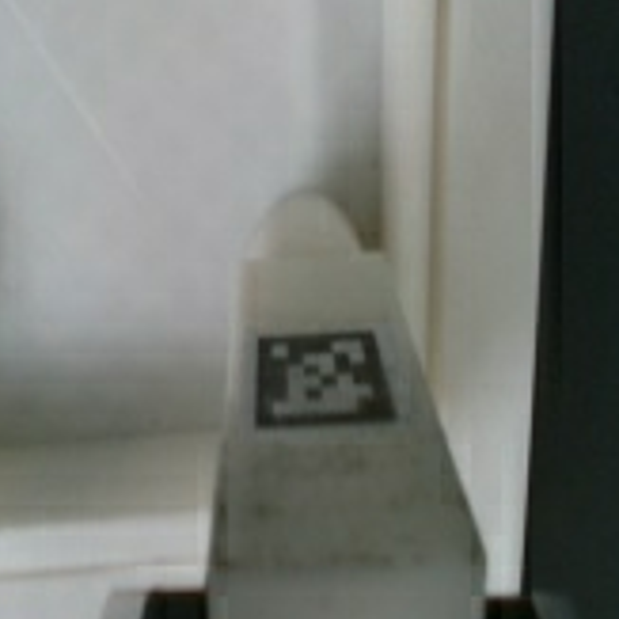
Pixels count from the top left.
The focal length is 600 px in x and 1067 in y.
- distance camera to pixel (248, 571): 63 millimetres
- viewer distance to pixel (408, 104): 123 millimetres
- farther of pixel (594, 358) and pixel (347, 17): Pixel (594, 358)
- 3D distance between pixel (476, 336) and pixel (347, 17): 52 millimetres
